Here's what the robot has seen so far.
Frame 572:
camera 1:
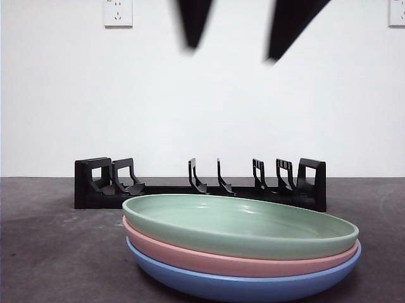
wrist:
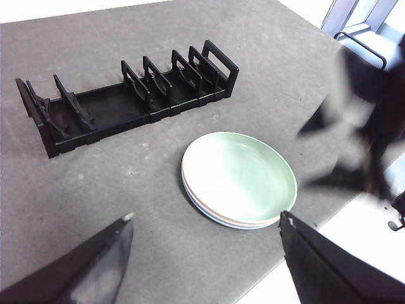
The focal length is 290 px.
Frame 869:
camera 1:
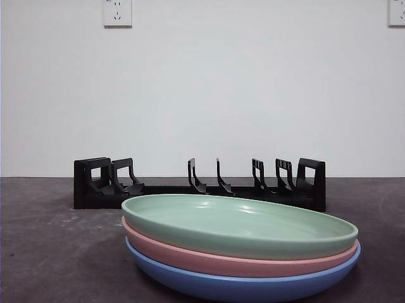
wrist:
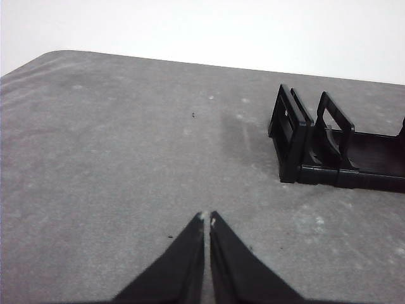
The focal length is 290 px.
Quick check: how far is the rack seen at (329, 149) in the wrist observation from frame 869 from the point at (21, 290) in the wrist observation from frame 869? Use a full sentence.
A string stretched from the rack seen at (329, 149) in the wrist observation from frame 869 to the point at (21, 290) in the wrist observation from frame 869 would measure 13.9 inches.
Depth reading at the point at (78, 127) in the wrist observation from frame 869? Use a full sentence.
Relative to the camera, the point at (78, 127) in the wrist observation from frame 869 sits at a depth of 15.7 inches.
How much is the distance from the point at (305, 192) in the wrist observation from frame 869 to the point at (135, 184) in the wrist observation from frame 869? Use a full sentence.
The distance separating the point at (305, 192) in the wrist observation from frame 869 and the point at (135, 184) in the wrist observation from frame 869 is roughly 7.5 inches.
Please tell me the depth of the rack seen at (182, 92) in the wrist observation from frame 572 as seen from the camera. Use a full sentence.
The rack seen at (182, 92) in the wrist observation from frame 572 appears at a camera distance of 25.2 inches.
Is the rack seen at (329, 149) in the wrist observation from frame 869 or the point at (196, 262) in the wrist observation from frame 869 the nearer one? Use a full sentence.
Of the rack seen at (329, 149) in the wrist observation from frame 869 and the point at (196, 262) in the wrist observation from frame 869, nearest the camera position is the point at (196, 262) in the wrist observation from frame 869.
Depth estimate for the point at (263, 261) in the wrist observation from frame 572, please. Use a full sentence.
The camera depth at the point at (263, 261) in the wrist observation from frame 572 is 17.4 inches.
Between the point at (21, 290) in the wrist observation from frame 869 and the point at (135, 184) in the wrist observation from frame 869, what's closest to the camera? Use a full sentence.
Comparing how far the point at (21, 290) in the wrist observation from frame 869 and the point at (135, 184) in the wrist observation from frame 869 are from the camera, the nearer is the point at (21, 290) in the wrist observation from frame 869.
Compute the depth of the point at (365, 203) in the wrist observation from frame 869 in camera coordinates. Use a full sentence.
In camera coordinates, the point at (365, 203) in the wrist observation from frame 869 has a depth of 12.7 inches.
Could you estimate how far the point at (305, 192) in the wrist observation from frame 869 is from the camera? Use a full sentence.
The depth of the point at (305, 192) in the wrist observation from frame 869 is 12.9 inches.
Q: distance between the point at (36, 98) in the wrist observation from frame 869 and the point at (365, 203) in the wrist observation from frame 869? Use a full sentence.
The 3D distance between the point at (36, 98) in the wrist observation from frame 869 and the point at (365, 203) in the wrist observation from frame 869 comes to 19.3 inches.
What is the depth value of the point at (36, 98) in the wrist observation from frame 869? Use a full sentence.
The distance from the camera to the point at (36, 98) in the wrist observation from frame 869 is 18.1 inches.
